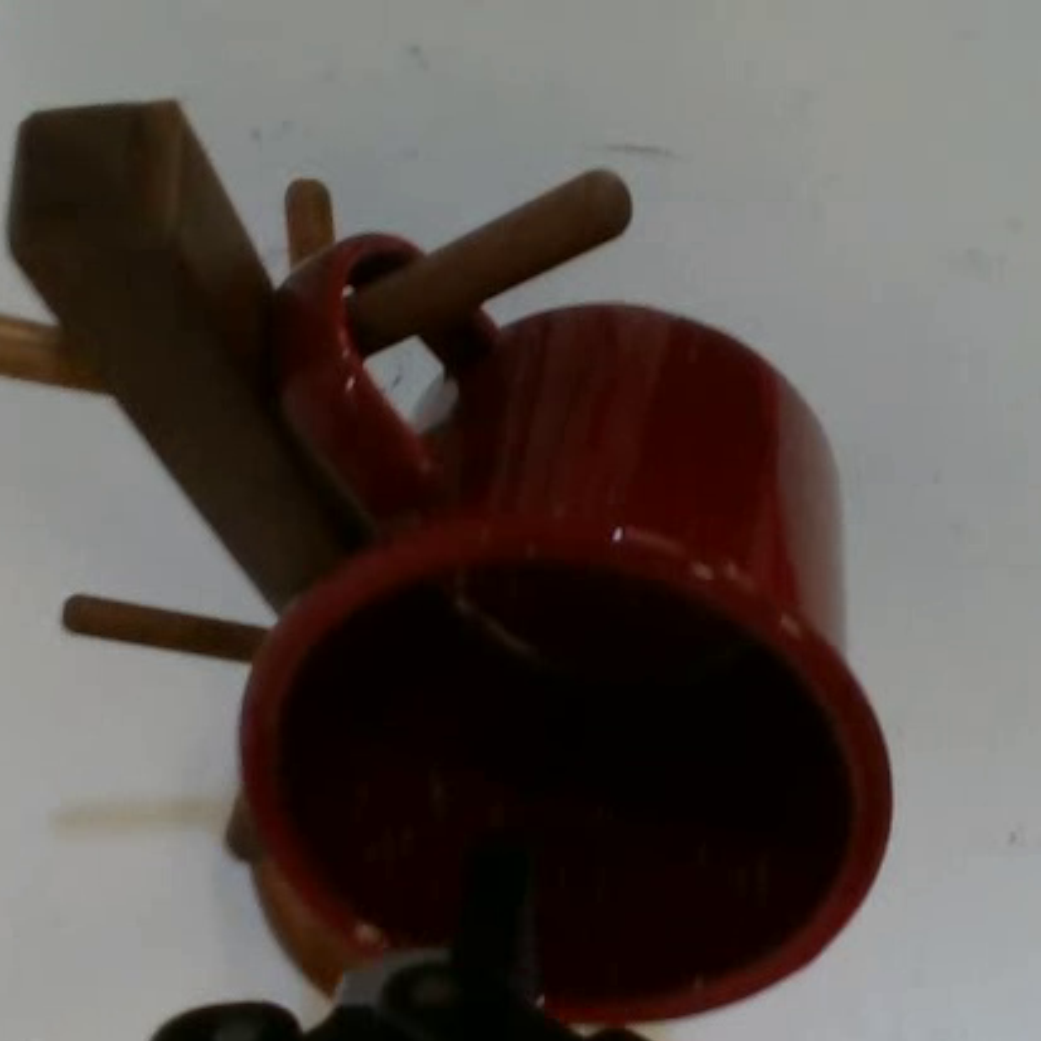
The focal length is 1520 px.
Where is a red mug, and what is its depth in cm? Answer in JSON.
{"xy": [575, 656], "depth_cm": 33.9}
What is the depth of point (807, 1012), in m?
0.448
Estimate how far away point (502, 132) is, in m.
0.594
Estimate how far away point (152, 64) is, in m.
0.628
